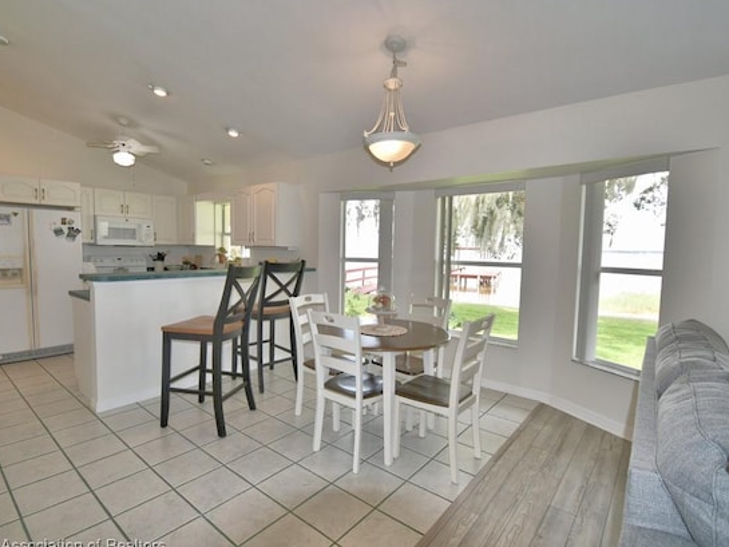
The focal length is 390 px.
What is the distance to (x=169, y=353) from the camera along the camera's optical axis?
8.86 ft

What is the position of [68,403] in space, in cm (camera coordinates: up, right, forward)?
(-108, -246, 312)

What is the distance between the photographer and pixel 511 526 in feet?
6.27

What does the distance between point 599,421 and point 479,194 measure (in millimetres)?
2176

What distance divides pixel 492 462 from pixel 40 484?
263cm

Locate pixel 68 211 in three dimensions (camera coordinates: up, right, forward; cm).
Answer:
(73, -351, 447)

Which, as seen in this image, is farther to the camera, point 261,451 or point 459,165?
point 459,165

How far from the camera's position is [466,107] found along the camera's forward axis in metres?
3.11

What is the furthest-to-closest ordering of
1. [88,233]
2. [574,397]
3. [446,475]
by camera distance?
1. [88,233]
2. [574,397]
3. [446,475]

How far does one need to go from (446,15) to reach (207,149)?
3607 mm

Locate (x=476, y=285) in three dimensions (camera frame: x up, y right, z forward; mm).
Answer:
(-122, 1118, 3919)

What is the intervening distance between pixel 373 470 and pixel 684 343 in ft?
5.62

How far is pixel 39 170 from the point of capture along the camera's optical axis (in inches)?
193

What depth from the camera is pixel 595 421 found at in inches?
119

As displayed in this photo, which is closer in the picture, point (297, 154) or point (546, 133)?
point (546, 133)

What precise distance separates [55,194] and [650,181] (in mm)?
5907

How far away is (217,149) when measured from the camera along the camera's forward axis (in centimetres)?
482

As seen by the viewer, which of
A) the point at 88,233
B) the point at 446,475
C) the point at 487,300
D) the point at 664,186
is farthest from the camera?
the point at 88,233

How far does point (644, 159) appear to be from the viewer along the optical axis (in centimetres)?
273

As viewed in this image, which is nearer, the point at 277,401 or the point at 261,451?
the point at 261,451

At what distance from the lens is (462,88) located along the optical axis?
289 cm

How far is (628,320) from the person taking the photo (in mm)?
3005

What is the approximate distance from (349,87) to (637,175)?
7.31 feet
